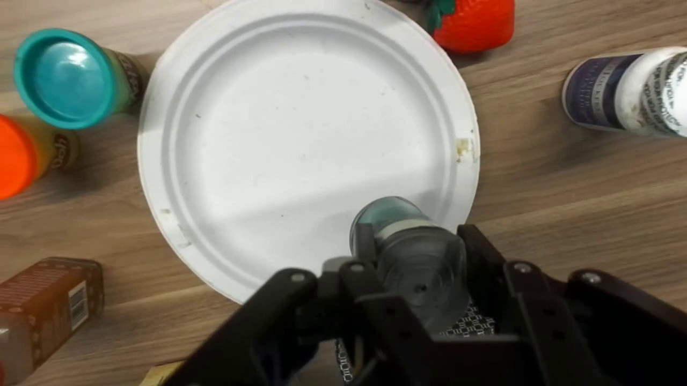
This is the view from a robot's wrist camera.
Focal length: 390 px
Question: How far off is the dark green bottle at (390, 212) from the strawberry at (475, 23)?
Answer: roughly 11.6 cm

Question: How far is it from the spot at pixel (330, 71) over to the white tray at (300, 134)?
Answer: roughly 4.5 cm

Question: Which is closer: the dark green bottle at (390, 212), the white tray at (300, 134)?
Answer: the dark green bottle

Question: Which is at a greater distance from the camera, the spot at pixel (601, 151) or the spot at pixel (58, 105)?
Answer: the spot at pixel (601, 151)

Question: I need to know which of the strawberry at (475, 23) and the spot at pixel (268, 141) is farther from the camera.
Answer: the spot at pixel (268, 141)

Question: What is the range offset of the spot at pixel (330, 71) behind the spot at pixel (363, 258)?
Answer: roughly 11.8 cm

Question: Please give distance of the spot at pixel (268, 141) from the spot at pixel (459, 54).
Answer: roughly 13.8 cm

